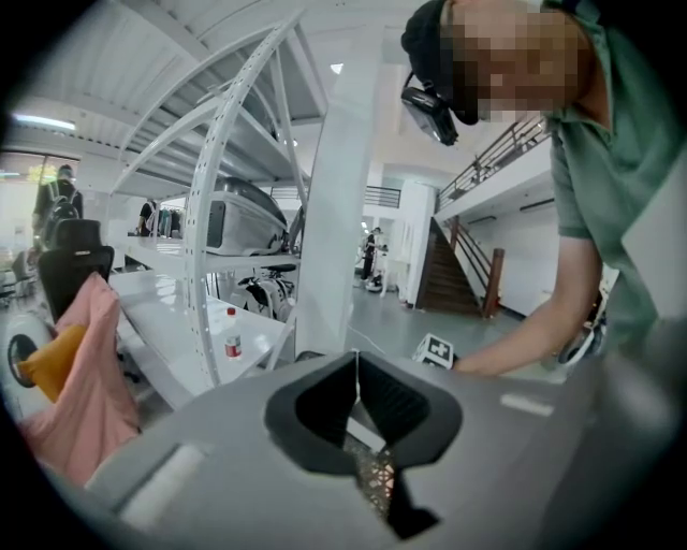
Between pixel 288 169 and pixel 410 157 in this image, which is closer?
pixel 288 169

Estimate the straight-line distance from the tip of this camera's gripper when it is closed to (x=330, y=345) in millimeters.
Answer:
631

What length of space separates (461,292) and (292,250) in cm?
363.7

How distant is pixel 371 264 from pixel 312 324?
3.599 m

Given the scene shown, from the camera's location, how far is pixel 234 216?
41.4 cm

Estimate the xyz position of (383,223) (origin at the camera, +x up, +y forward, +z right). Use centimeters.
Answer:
(184.7, 579.4, 122.5)

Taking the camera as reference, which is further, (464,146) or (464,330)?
(464,146)

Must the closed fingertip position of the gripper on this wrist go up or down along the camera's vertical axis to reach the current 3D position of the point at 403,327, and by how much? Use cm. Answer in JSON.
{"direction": "down", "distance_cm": 64.1}

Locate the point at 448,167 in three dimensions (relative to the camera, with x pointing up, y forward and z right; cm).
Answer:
(408.2, 498.7, 371.7)

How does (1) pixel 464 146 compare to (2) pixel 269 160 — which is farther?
(1) pixel 464 146

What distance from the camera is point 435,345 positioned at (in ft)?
0.987

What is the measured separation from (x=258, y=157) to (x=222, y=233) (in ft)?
1.287

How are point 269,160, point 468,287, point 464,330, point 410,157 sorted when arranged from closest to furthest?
point 269,160 < point 464,330 < point 468,287 < point 410,157

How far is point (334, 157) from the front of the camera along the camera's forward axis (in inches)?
22.69

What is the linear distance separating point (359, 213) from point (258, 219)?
36.8 cm

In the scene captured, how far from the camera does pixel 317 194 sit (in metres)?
0.605

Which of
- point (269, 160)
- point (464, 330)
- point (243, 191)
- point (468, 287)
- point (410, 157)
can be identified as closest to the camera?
point (243, 191)

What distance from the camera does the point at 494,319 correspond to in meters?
2.631

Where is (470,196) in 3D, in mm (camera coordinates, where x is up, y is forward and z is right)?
(2043, 3446, 3144)

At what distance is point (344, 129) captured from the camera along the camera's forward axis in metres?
0.554

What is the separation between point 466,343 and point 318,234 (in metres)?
2.168

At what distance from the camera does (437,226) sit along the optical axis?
543.7cm

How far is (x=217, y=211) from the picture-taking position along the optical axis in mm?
381

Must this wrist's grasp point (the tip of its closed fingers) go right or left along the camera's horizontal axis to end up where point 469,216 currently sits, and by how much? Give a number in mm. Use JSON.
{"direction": "right", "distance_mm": 3603}

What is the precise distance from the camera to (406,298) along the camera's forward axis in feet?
9.227

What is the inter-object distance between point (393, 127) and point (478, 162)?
3609 mm

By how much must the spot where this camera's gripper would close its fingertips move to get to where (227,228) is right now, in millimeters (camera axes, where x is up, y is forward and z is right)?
(187, 290, -371)
